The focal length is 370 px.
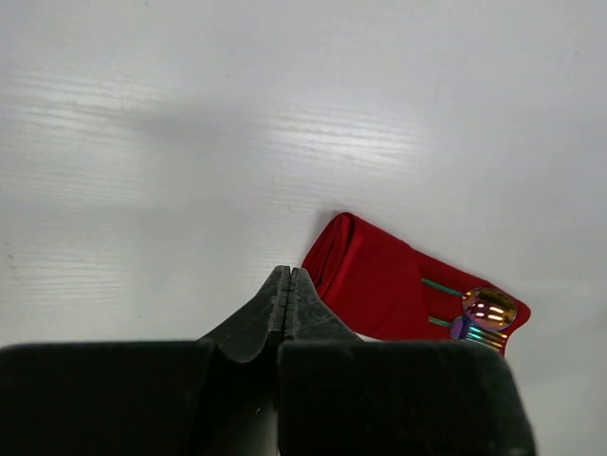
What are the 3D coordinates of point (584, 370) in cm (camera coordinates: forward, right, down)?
(46.7, 35.4, 17.5)

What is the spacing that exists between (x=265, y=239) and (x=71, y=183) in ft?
0.42

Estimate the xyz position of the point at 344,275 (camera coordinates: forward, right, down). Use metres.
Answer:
(0.280, 0.029, 0.032)

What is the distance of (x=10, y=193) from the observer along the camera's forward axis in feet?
0.71

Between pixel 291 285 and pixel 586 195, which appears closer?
pixel 291 285

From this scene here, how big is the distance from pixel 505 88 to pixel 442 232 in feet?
0.44

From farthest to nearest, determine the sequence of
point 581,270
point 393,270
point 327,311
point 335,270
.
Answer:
1. point 581,270
2. point 393,270
3. point 335,270
4. point 327,311

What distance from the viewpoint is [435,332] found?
0.34 meters

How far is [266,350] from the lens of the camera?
6.9 cm

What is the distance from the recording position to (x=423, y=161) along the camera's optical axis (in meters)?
0.31

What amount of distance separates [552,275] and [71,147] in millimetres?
456

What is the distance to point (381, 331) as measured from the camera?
31.1 centimetres

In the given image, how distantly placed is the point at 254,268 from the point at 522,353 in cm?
33.2

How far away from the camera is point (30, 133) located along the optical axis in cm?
21.2

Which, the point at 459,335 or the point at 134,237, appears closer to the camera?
the point at 134,237

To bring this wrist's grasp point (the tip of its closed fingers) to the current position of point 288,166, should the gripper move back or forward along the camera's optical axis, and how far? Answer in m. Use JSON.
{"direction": "forward", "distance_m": 0.120}

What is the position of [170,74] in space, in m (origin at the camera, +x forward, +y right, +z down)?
(0.228, -0.084, -0.098)

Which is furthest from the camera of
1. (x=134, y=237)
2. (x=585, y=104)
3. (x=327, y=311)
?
(x=585, y=104)

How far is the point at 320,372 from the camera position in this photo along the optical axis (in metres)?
0.03

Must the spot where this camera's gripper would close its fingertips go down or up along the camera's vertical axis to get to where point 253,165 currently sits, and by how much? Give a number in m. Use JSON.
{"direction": "up", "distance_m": 0.063}

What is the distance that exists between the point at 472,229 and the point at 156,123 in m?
0.28

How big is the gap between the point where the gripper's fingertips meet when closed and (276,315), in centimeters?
5.6

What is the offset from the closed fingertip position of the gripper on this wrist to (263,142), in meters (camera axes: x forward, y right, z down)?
(0.109, -0.024, -0.080)

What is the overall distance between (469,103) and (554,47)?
9.8cm

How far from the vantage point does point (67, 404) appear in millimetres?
31

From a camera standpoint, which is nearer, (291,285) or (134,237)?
(291,285)

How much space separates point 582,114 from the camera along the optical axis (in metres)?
0.35
